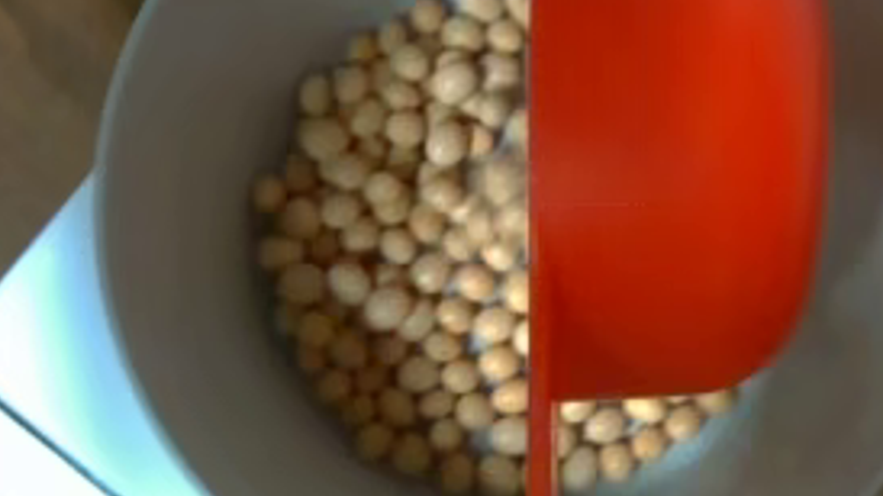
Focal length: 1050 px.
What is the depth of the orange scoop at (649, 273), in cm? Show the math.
True span ≈ 2.9 cm
Opposite edges: (531, 273), (808, 275)
Apparent span = sqrt((808 - 531)^2 + (275 - 273)^2) = 277 px
Depth = focal length * true span / apparent span = 1050 * 2.9 / 277 = 11.0 cm
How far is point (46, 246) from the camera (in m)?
0.197
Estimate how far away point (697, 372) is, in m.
0.109
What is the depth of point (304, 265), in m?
0.175
